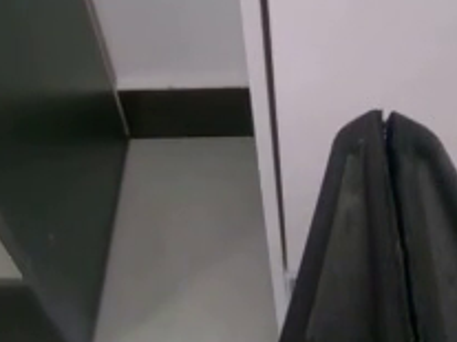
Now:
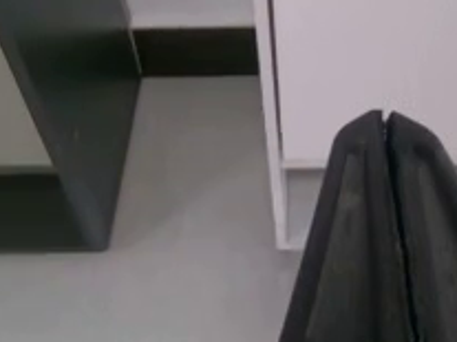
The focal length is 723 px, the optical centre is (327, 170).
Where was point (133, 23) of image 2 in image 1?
[118, 83]
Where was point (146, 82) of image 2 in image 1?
[135, 145]
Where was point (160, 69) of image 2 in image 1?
[149, 130]
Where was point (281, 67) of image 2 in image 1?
[286, 181]
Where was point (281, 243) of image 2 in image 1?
out of view
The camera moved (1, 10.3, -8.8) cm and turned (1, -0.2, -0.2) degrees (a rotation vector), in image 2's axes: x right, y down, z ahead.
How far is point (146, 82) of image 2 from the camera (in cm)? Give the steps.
In image 1: (135, 145)
Lens distortion: small
With the camera's turn undone = (135, 145) rotated by (-1, 0.2, 0.2) degrees = (138, 157)
Disparity in y = 157 - 82 = 75 px
Pixels from centre = 157 - 170 = -13 px
Depth = (focal length * move down - pixels from centre * move ahead) / disparity = (723 * 10.3 - (-13) * (-8.8)) / 75 = (7446.9 - 114.4) / 75 = 7332.5 / 75 = 97.8 cm
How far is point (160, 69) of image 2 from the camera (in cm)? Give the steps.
In image 1: (149, 130)
Lens distortion: small
With the camera's turn undone = (149, 130) rotated by (-1, 0.2, 0.2) degrees = (152, 142)
Disparity in y = 142 - 69 = 73 px
Pixels from centre = 142 - 170 = -28 px
Depth = (focal length * move down - pixels from centre * move ahead) / disparity = (723 * 10.3 - (-28) * (-8.8)) / 73 = (7446.9 - 246.4) / 73 = 7200.5 / 73 = 98.6 cm
